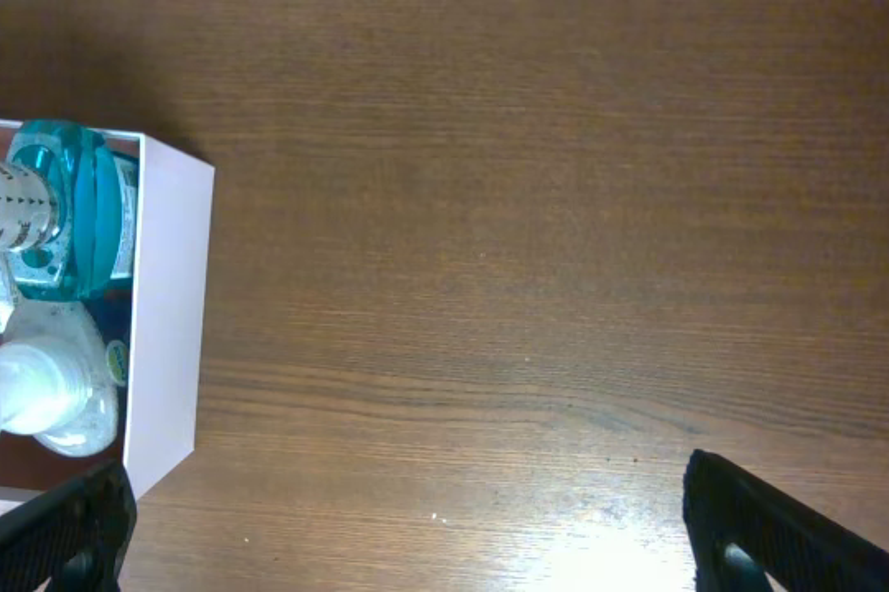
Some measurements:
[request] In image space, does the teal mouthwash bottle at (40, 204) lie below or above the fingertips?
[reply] above
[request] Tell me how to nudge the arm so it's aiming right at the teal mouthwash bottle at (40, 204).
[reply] 13.5 cm to the left / 1.8 cm up
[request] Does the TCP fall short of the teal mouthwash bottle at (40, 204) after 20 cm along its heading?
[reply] no
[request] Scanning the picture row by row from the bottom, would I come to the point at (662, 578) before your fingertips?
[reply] yes
